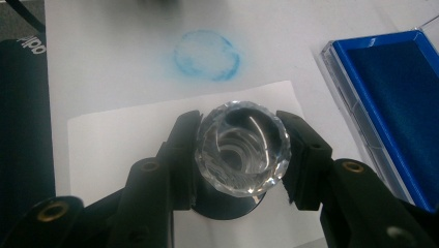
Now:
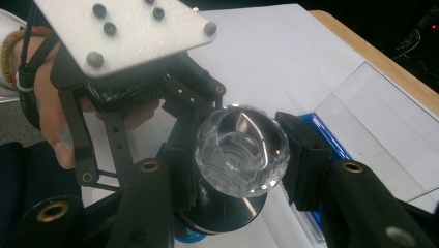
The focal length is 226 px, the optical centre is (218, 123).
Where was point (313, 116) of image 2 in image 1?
[417, 34]
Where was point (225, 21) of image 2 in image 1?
out of view
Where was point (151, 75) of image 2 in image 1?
out of view
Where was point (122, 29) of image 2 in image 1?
out of view
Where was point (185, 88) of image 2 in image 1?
out of view
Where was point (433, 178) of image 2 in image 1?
out of view
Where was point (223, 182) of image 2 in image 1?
moved
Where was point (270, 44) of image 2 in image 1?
out of view
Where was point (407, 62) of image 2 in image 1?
out of view
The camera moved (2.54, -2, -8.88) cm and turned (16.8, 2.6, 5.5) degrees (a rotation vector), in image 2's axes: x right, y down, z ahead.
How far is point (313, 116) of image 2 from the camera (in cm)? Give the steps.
Same point in image 1: (417, 34)
Lens distortion: small
Corrected for the turn = (417, 34) rotated by (-16.8, -2.6, -5.5) degrees = (380, 90)
Parallax in x = 380 - 313 = 67 px
Pixels from centre = 380 - 218 = 162 px
Depth = (focal length · move right - pixels from centre · move ahead) / parallax = (226 · 2.54 - 162 · (-8.88)) / 67 = (574.04 - (-1438.56)) / 67 = 2012.6 / 67 = 30.0 cm
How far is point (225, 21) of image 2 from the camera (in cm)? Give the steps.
Same point in image 1: out of view, so can't triangulate
Depth by eye ≈ 44.9 cm
